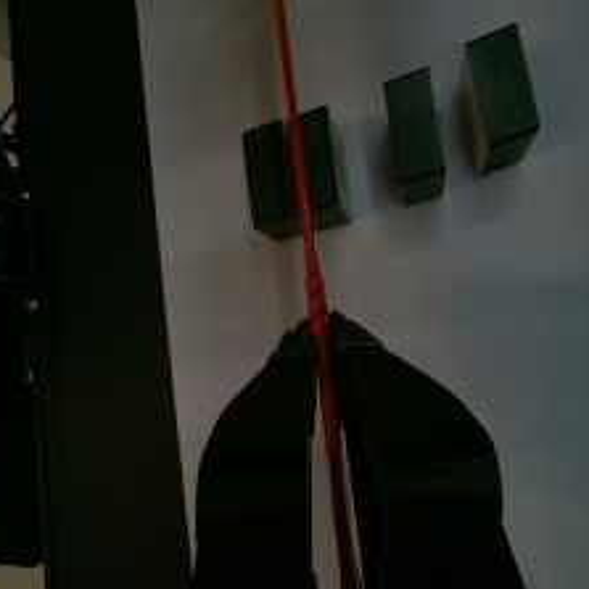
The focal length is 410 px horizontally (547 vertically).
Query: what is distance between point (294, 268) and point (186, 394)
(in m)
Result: 0.089 meters
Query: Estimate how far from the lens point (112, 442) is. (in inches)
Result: 10.5 inches
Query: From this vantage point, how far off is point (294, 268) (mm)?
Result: 238 millimeters
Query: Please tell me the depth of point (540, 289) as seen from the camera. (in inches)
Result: 7.9 inches
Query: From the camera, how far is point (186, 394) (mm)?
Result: 254 millimeters
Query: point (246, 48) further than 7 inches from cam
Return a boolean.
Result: True
